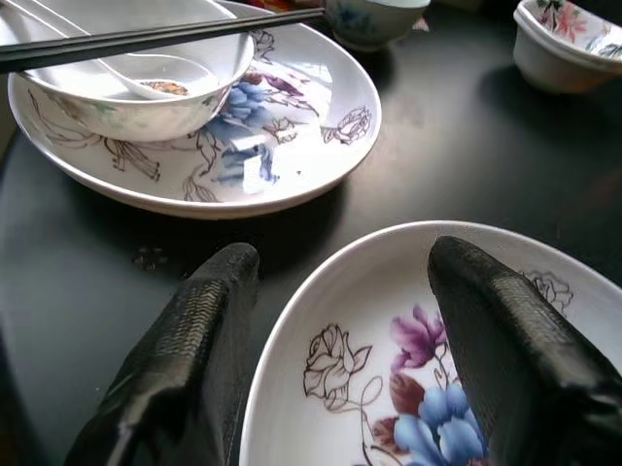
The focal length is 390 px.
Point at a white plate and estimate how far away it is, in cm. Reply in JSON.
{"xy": [303, 128], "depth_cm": 27.0}
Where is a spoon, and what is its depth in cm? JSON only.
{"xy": [189, 78], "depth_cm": 25.7}
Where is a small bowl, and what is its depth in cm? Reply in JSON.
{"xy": [567, 49], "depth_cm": 34.6}
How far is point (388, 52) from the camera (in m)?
0.384
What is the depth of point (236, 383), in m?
0.077
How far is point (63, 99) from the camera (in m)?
0.181
